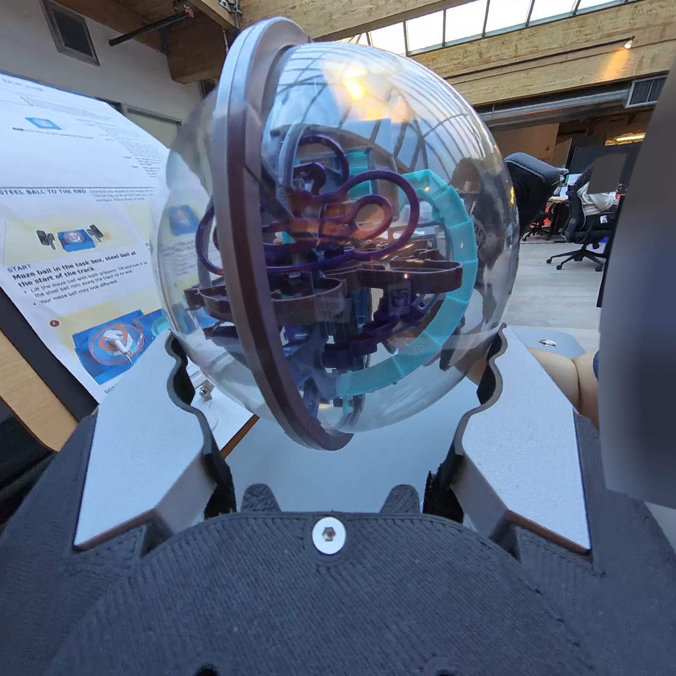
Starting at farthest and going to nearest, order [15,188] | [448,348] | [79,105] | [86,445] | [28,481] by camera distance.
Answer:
1. [28,481]
2. [79,105]
3. [15,188]
4. [448,348]
5. [86,445]

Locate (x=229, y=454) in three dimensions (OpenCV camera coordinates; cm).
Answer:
(-16.7, 17.8, 43.5)

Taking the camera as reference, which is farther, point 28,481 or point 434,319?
point 28,481

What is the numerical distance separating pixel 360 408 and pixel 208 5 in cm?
508.8

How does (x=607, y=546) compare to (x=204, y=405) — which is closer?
(x=607, y=546)

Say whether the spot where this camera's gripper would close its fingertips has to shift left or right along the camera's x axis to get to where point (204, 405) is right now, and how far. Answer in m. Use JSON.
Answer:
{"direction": "left", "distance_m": 0.248}

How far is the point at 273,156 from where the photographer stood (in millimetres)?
76

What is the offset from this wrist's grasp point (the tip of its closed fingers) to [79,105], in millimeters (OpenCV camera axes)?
(-356, -306, 239)

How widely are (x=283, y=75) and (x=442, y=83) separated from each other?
5.5cm

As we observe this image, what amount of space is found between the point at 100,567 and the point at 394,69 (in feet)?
0.481

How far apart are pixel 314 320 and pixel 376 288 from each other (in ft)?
0.069

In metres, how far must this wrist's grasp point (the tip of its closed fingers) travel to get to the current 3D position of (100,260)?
0.315

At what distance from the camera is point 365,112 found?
0.085 meters

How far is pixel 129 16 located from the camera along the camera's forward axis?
3.568 m

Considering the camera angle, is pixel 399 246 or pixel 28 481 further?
pixel 28 481

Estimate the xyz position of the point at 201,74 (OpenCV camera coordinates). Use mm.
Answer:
(-1970, -3806, 4096)

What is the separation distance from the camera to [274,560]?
0.155ft

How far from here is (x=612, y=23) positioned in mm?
4847

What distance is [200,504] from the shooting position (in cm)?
7.0

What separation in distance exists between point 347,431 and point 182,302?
7.2 cm

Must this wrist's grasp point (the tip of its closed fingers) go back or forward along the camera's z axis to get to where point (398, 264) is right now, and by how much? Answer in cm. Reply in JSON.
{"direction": "back", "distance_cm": 6.8}

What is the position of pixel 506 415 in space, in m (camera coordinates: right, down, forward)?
(0.046, 0.021, 0.077)

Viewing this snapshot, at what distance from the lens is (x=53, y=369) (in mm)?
264

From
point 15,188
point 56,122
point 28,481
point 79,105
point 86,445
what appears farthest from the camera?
point 28,481

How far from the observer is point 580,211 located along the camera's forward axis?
358.4 cm

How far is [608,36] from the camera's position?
4.915 metres

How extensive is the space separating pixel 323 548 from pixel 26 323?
0.349 meters
